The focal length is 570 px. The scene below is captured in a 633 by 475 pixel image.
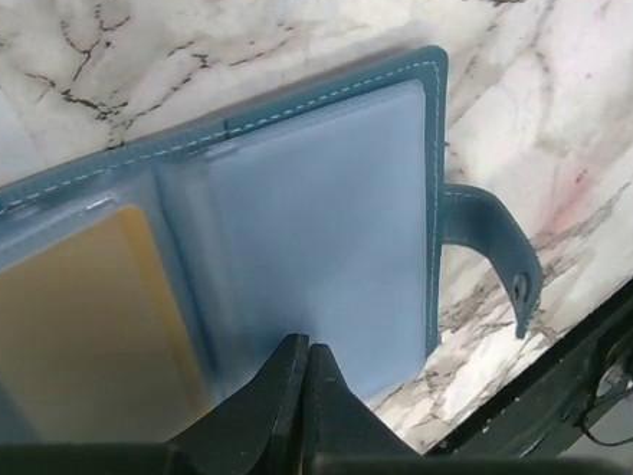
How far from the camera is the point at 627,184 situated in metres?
0.255

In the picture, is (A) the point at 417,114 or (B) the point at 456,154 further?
(B) the point at 456,154

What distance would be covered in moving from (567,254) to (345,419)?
194 millimetres

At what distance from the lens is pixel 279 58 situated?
0.121m

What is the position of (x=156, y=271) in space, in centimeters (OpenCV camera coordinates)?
(-3.2, 0.7, 11.3)

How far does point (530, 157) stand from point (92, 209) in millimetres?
150

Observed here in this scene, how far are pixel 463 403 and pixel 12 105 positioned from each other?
0.226 metres

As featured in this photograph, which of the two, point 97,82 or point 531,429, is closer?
point 97,82

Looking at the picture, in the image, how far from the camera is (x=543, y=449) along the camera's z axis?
36.4cm

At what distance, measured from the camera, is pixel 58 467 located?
0.033 m

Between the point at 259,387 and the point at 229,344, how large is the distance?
3.0 cm

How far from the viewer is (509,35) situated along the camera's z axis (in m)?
0.161

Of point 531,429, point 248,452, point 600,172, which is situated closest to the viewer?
point 248,452

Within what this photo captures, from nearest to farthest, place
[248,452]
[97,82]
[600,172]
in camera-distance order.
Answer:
[248,452] → [97,82] → [600,172]

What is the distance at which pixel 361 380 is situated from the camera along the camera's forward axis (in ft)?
0.546

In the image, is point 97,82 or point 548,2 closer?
point 97,82

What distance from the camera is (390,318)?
160 mm

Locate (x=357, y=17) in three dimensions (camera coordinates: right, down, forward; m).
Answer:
(0.009, -0.048, 0.128)

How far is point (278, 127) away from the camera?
0.118 meters

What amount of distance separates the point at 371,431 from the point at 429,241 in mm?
81

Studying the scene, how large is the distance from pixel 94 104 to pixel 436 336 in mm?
134

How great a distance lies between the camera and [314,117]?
120 millimetres

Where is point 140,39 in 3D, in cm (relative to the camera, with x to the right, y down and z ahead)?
(-3.1, -3.5, 10.3)
